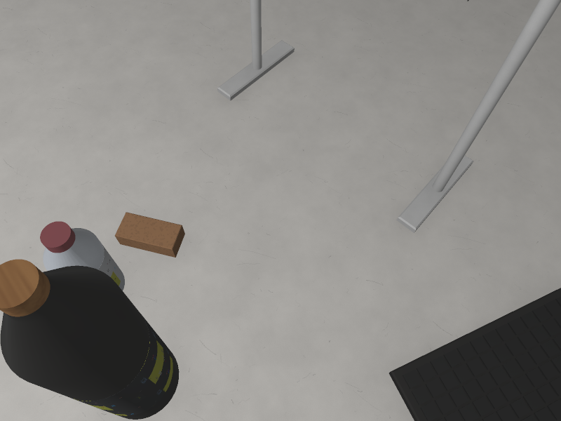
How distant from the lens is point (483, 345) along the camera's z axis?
0.55 meters

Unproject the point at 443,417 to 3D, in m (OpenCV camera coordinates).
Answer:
(0.182, 0.231, 0.507)

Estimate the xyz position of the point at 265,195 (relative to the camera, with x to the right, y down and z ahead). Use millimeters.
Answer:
(-22, -22, 661)

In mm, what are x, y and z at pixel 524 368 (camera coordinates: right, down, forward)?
(285, 184, 533)

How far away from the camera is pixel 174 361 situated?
1.714 ft

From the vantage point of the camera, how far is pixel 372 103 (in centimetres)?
75.6

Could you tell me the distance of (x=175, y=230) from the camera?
599 mm

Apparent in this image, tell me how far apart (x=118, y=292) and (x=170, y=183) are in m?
0.35

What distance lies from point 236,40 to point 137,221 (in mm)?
405

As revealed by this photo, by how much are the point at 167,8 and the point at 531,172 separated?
69.9cm

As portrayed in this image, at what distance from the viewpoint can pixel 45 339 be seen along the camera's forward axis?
28.6cm

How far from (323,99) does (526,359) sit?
476mm

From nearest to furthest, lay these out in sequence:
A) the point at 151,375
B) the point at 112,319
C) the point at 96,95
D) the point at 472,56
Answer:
the point at 112,319
the point at 151,375
the point at 96,95
the point at 472,56

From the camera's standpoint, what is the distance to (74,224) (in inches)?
24.81

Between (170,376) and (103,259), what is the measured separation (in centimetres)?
15.0

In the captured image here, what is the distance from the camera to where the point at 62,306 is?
28.8cm

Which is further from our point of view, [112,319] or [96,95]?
[96,95]

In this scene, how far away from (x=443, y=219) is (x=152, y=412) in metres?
0.45

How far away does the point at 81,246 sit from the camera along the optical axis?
482 mm

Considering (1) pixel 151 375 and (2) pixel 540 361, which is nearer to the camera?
(1) pixel 151 375

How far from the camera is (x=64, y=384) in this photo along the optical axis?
30.9 centimetres

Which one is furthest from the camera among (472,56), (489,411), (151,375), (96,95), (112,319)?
(472,56)
